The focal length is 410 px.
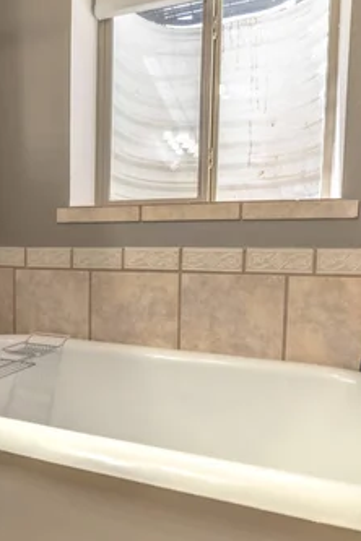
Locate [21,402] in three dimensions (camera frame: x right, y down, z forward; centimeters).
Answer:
(-47, 39, 115)

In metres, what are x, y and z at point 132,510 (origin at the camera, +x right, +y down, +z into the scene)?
(-0.07, 0.35, 0.58)

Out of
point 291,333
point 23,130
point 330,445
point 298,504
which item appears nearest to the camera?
point 298,504

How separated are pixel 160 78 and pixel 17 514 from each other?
1.50m

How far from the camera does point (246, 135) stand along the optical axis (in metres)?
1.54

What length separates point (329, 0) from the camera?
1436mm

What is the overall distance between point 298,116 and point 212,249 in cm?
61

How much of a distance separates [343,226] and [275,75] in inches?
26.6

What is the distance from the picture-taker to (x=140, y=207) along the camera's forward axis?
4.28 ft

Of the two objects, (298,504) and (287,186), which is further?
(287,186)

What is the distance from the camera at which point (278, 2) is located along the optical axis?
1517 millimetres

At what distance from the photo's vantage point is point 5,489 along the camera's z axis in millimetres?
649

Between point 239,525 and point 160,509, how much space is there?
0.37 ft

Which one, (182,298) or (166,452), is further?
(182,298)

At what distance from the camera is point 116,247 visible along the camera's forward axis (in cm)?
133

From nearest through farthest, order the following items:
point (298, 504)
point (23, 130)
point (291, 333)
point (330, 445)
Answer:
point (298, 504) → point (330, 445) → point (291, 333) → point (23, 130)

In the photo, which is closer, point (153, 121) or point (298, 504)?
point (298, 504)

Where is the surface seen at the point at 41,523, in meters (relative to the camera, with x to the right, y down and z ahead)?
(-0.23, 0.42, 0.64)

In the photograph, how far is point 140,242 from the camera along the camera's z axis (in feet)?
4.32

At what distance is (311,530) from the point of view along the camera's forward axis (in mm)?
502

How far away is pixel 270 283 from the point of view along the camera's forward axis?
3.97 feet

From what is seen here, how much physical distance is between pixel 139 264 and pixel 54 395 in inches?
18.8

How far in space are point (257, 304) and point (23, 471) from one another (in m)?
0.79
